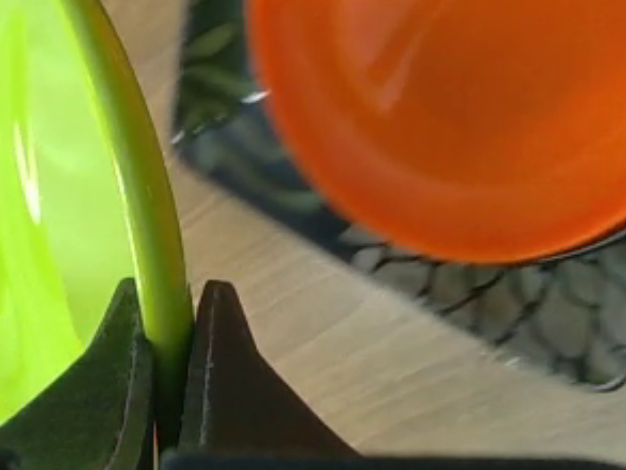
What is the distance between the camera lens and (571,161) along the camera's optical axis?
0.23m

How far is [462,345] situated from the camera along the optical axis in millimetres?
297

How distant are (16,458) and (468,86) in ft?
0.65

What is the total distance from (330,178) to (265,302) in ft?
0.32

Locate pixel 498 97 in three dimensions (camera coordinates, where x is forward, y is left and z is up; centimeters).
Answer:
(24.1, -5.2, 3.9)

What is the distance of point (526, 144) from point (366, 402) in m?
0.13

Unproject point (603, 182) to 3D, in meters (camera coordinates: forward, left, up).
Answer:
(0.220, -0.073, 0.014)

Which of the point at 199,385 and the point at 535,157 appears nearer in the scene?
the point at 199,385

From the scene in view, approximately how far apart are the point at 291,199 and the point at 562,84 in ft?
0.35

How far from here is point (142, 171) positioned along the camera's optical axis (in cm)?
11.3

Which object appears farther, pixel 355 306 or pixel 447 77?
pixel 355 306

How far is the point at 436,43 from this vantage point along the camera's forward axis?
250 mm

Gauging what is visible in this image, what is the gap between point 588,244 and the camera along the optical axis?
221 millimetres

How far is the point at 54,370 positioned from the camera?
206mm

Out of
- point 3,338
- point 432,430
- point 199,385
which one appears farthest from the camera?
point 432,430

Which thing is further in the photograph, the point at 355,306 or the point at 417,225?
the point at 355,306

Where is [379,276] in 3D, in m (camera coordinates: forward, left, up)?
(0.278, -0.021, -0.013)

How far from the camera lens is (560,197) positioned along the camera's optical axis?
8.98 inches

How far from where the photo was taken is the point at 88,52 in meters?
0.12

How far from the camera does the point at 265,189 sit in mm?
307

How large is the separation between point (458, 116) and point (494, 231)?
0.120 feet

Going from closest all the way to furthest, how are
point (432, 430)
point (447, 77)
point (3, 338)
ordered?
point (3, 338) < point (447, 77) < point (432, 430)
